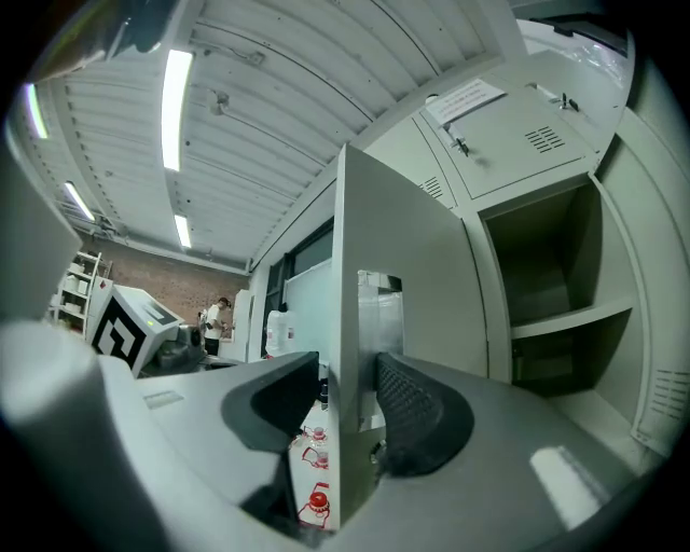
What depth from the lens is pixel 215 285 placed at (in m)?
3.622

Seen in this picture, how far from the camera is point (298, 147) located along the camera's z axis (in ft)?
4.708

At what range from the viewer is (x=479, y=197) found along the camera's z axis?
0.243 metres

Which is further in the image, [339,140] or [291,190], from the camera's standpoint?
[291,190]

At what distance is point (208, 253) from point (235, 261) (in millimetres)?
753

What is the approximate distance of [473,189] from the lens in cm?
25.3

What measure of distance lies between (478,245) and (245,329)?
4.075m

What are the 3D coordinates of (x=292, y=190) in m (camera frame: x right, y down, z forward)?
(-0.767, -1.144, 2.039)

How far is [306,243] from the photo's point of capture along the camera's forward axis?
9.041 ft

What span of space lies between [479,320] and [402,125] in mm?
632

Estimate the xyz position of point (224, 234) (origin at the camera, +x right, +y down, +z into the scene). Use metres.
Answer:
(-2.566, -0.801, 2.858)

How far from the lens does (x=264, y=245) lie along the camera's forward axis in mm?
3312

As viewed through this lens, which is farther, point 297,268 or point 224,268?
point 224,268

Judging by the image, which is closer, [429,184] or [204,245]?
[429,184]

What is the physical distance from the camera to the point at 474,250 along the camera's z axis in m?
0.240

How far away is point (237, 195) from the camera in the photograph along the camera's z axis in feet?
6.421

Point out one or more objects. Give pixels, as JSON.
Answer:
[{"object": "door", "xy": [387, 249]}]

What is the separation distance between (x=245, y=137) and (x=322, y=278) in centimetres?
184.8
